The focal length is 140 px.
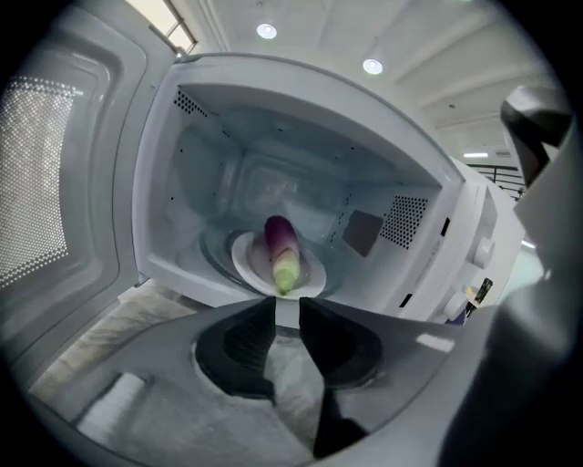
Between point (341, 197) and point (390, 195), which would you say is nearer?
point (390, 195)

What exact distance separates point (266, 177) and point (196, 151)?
0.193 metres

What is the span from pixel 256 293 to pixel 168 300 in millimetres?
105

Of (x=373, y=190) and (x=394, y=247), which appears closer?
(x=394, y=247)

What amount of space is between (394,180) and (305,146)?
153mm

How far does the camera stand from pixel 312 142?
0.633ft

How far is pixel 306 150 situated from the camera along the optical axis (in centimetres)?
23.0

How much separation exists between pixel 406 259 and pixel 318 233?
0.256m

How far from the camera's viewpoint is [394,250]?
149 mm

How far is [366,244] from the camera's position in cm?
20.8

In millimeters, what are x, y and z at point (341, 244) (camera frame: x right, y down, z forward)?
(110, 25, 286)

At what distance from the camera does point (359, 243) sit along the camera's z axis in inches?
8.94

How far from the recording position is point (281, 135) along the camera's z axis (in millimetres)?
193

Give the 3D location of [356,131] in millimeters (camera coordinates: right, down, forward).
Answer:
(59, -90, 99)

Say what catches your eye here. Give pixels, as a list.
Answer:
- round white plate (245, 265)
- eggplant (281, 252)

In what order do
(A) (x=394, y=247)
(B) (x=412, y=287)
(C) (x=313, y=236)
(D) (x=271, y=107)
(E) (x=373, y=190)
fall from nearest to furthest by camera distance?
(D) (x=271, y=107)
(B) (x=412, y=287)
(A) (x=394, y=247)
(E) (x=373, y=190)
(C) (x=313, y=236)

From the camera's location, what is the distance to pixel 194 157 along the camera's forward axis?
0.507 feet

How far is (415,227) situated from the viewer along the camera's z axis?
125 millimetres
